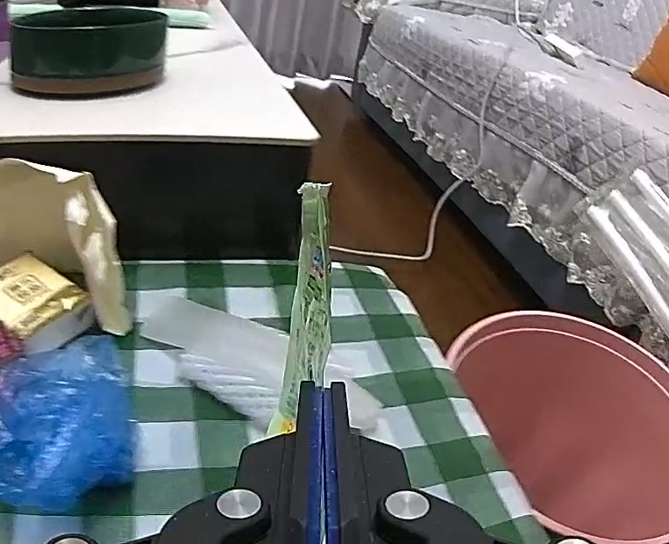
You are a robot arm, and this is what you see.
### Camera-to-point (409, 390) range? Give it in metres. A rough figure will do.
0.32 m.

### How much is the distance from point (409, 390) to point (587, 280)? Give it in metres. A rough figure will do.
0.57 m.

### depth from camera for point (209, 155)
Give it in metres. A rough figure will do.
0.35 m.

